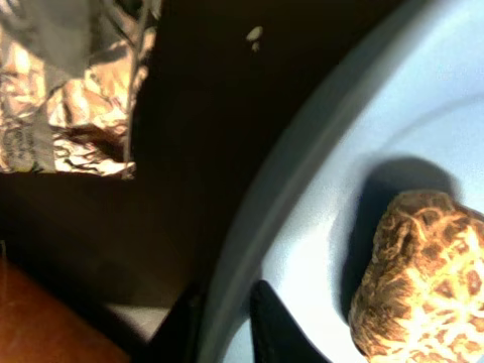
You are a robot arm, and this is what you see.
[INFO] gripper line-up move for the plate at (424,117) (cm): right by 5 / up by 5
